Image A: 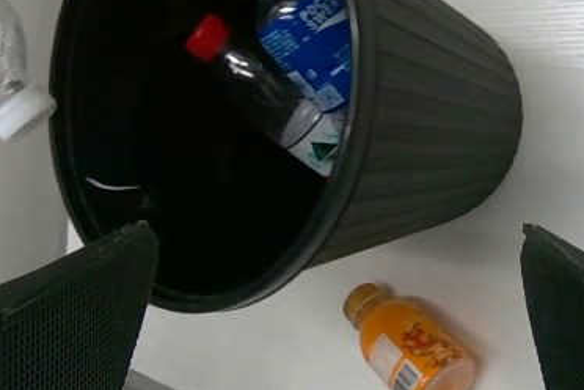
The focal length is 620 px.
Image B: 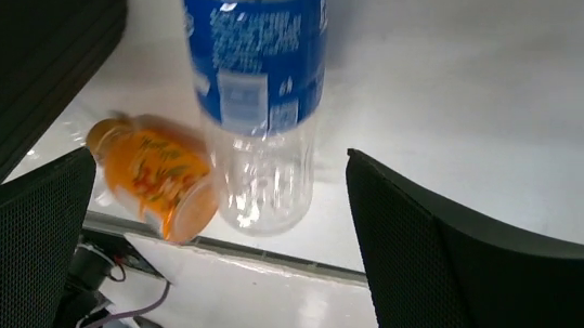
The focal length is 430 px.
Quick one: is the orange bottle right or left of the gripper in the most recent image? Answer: left
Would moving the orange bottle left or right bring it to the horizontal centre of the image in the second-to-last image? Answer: left
